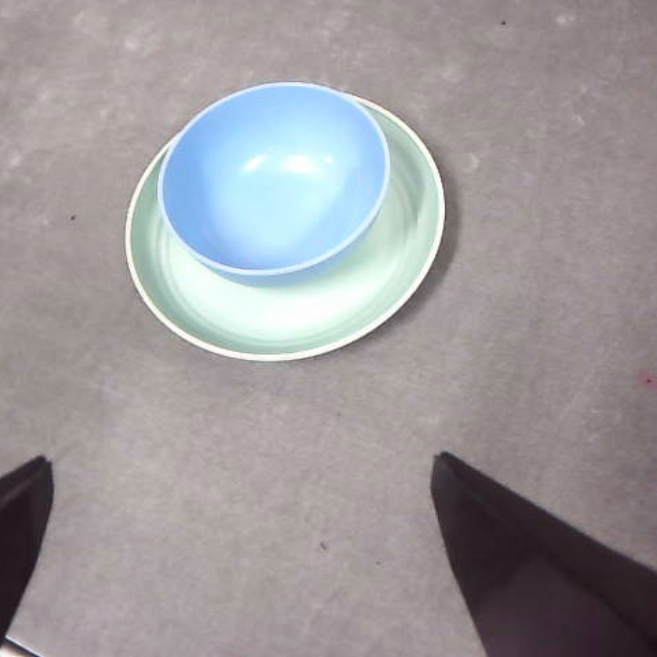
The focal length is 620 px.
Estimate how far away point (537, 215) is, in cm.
38.0
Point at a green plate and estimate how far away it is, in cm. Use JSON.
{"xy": [308, 318], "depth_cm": 37.8}
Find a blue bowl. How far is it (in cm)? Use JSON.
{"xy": [275, 177], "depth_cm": 42.9}
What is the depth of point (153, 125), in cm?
47.3
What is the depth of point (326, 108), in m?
0.39
